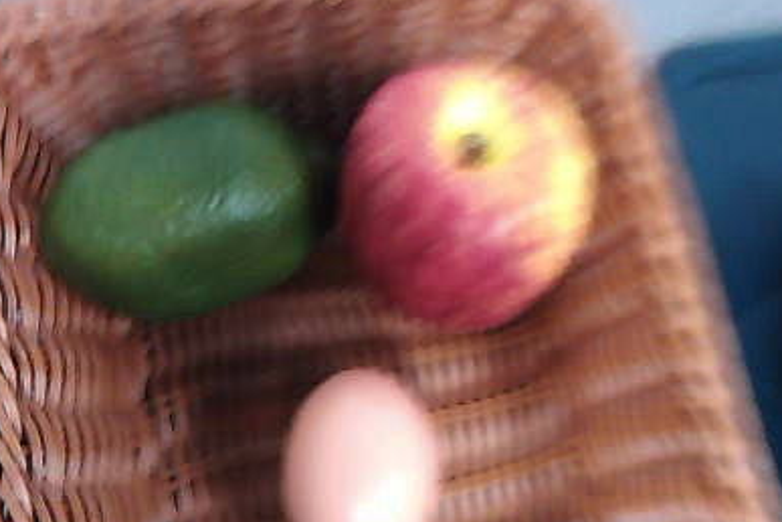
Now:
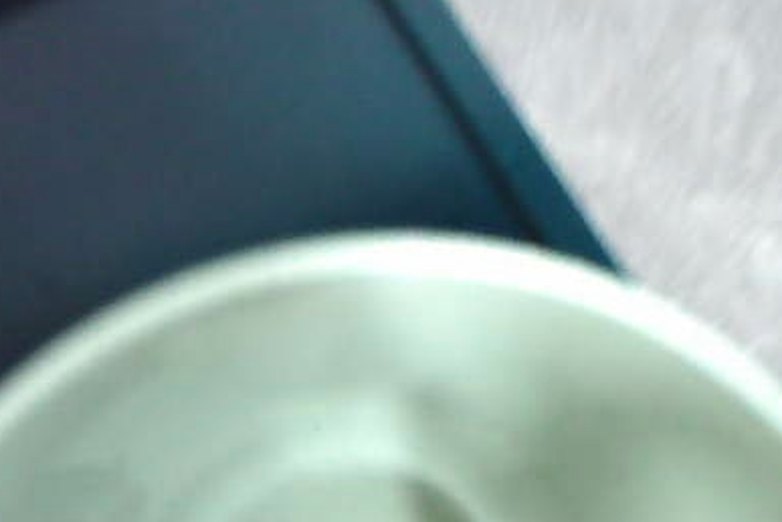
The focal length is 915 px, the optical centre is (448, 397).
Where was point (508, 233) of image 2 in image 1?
out of view
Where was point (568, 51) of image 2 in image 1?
out of view
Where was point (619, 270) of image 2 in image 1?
out of view
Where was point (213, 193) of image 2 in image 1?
out of view
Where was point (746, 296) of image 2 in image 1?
out of view
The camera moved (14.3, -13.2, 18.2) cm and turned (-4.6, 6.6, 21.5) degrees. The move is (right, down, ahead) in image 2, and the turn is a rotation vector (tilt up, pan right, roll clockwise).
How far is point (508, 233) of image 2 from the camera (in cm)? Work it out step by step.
Same point in image 1: out of view, so can't triangulate
Depth ≈ 17.8 cm
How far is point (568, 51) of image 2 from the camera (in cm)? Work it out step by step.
Same point in image 1: out of view, so can't triangulate
Depth ≈ 19.0 cm
